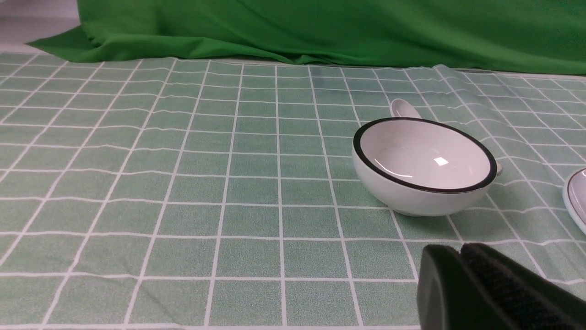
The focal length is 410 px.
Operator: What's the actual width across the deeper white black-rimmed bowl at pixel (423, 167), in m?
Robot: 0.110 meters
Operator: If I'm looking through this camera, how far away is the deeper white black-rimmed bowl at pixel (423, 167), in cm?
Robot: 37.2 centimeters
